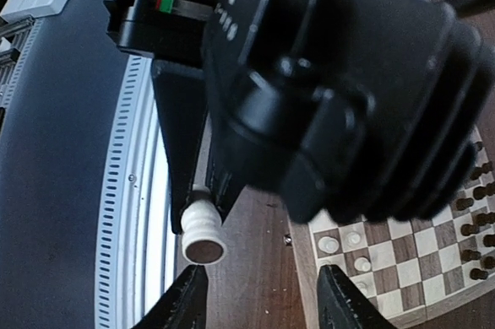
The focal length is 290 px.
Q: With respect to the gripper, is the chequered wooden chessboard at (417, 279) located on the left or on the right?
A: right
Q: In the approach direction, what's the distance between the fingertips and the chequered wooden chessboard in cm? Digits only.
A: 11.2
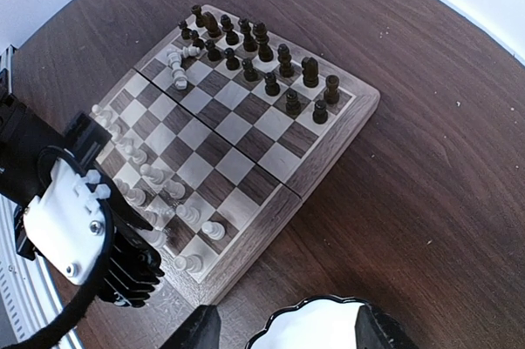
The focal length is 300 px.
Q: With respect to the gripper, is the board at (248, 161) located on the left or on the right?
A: left
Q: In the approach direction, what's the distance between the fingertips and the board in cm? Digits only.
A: 20.0
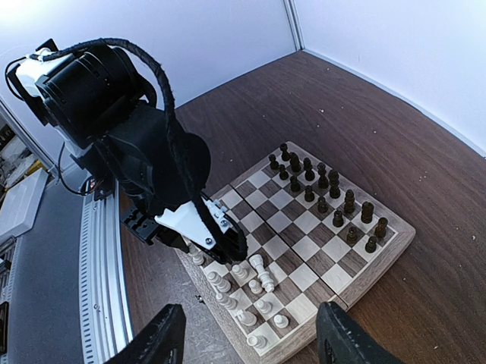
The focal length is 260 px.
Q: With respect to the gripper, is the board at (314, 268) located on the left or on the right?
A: right
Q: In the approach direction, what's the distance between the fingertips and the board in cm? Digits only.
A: 18.2
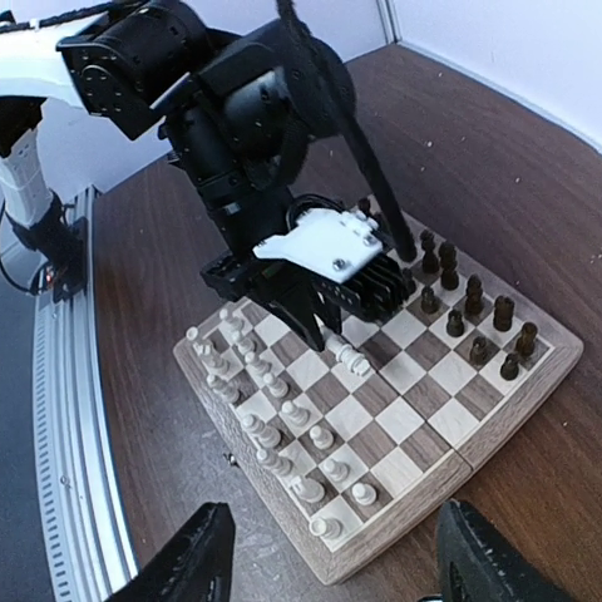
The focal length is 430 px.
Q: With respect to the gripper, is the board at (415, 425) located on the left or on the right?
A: right
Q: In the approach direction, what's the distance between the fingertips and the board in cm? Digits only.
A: 19.1
